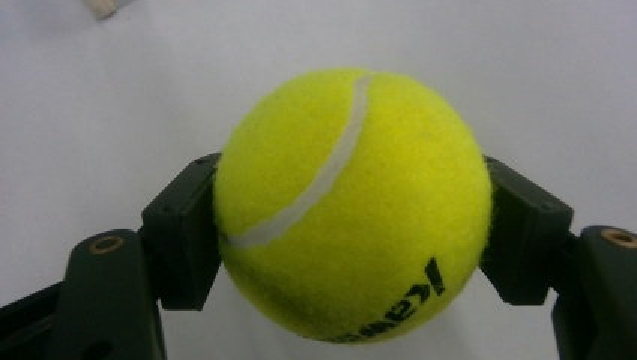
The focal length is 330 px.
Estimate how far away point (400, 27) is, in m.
0.152
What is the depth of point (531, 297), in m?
0.080
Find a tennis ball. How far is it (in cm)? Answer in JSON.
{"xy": [352, 185], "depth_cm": 6.4}
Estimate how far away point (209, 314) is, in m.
0.144
